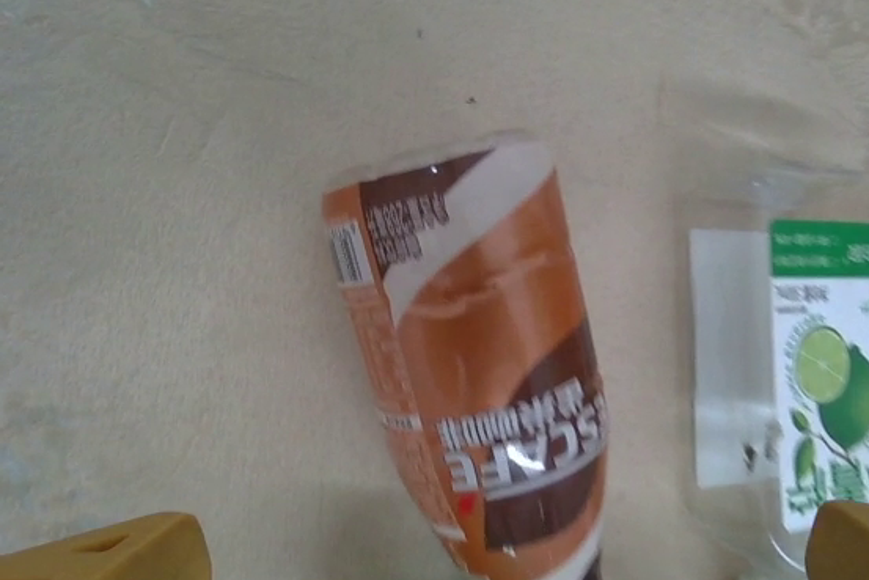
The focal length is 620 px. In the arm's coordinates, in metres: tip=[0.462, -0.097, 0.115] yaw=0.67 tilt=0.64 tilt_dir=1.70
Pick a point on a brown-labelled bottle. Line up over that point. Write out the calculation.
Brown-labelled bottle: pixel (489, 440)
Going straight down, the gripper lands at: (423, 477)
Error right in the image ~ 0.012 m
Error up in the image ~ 0.010 m
Image right, in the arm's axes = (cos(yaw), sin(yaw)) = (cos(0.67), sin(0.67)) = (0.784, 0.621)
Image up, in the arm's axes = (-sin(yaw), cos(yaw)) = (-0.621, 0.784)
Move = error right * image right + error up * image up = 0.012 * (0.784, 0.621) + 0.010 * (-0.621, 0.784) = (0.003, 0.015) m
Target = tip + move = (0.462, -0.097) + (0.003, 0.015) = (0.465, -0.082) m
Length of the move = sqrt(0.003**2 + 0.015**2) = 0.015 m
Lined up already (within 0.02 m)? 0.015 < 0.02, so yes
